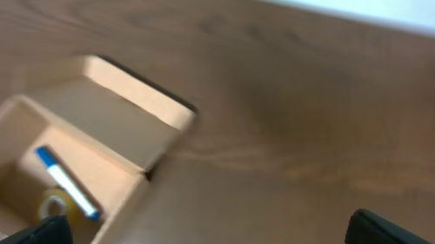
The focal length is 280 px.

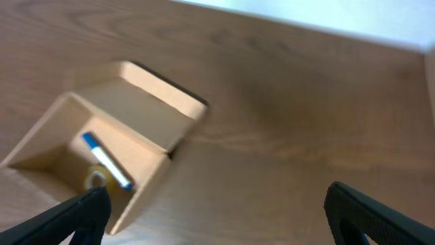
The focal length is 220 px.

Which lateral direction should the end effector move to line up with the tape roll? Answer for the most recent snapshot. Left.
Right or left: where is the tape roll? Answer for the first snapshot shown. Left.
